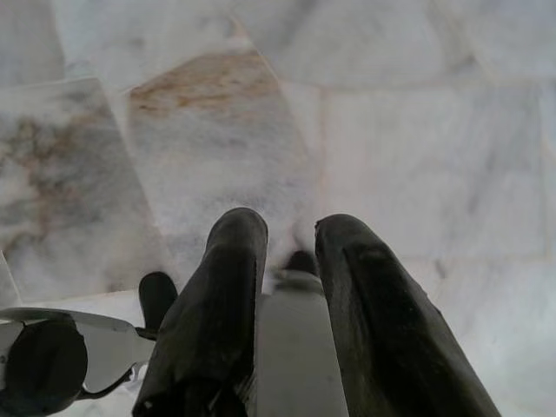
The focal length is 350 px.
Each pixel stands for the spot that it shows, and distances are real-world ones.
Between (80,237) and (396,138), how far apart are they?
625mm

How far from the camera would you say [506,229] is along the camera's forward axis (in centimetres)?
62.7

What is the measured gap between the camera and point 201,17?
672 mm

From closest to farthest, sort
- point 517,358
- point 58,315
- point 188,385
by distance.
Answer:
point 188,385 < point 58,315 < point 517,358

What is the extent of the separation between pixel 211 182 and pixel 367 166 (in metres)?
0.290

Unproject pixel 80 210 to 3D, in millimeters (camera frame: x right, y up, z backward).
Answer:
(-379, -13, -678)

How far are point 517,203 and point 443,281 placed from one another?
0.631 ft

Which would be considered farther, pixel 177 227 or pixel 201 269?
pixel 177 227

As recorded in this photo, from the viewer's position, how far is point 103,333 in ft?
1.261

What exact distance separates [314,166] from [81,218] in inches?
18.02

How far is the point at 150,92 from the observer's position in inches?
26.55

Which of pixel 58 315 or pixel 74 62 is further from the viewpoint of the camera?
pixel 74 62

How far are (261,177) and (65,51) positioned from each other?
46.0cm

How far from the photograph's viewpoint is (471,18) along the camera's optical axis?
2.116ft

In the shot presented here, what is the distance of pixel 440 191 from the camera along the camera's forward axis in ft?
2.084

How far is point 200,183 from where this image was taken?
662mm

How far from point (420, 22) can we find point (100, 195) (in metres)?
0.686

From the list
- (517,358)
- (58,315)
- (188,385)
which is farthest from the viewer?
(517,358)

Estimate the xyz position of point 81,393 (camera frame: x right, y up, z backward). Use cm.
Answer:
(-19.7, -19.0, -35.4)

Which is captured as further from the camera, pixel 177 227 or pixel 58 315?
pixel 177 227

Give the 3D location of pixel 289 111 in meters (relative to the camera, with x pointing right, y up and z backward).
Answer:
(0.023, 0.171, -0.654)

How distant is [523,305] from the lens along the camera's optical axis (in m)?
0.621

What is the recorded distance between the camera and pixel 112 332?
0.396 meters
